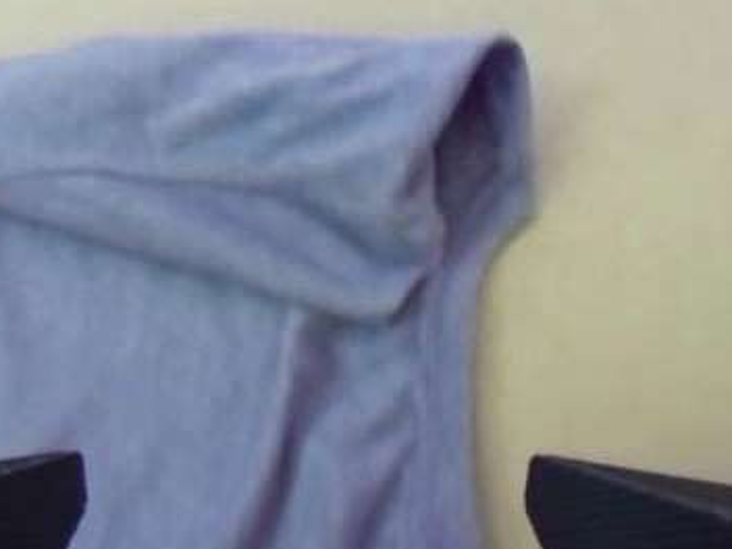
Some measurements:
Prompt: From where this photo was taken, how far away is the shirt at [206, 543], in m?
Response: 0.199 m from the camera.

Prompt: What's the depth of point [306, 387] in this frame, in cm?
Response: It's about 21.8 cm away.

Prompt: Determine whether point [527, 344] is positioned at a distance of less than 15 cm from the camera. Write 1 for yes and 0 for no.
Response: 0

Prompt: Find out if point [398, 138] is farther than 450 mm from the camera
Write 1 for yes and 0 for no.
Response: 0

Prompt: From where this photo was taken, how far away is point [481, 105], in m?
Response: It's 0.234 m away.

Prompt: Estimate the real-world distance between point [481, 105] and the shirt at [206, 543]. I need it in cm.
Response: About 16.6 cm, straight-line.

